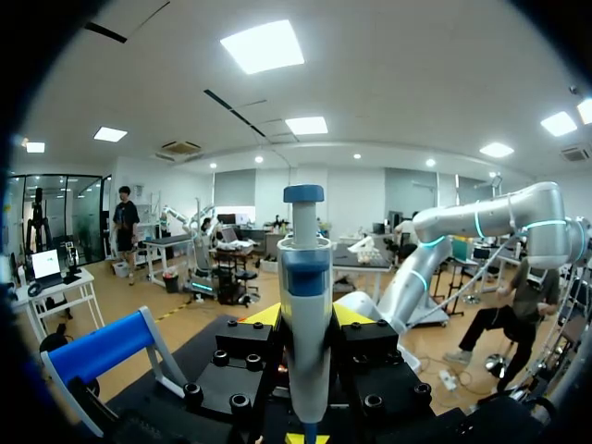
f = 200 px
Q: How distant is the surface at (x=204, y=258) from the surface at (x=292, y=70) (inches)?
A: 106.5in
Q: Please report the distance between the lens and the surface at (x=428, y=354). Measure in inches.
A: 50.2in
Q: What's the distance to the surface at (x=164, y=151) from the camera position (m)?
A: 3.199m
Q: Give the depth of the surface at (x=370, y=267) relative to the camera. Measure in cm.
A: 165.7cm
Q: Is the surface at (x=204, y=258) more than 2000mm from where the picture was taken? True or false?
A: true
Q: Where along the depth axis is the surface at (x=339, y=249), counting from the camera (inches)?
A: 97.2in
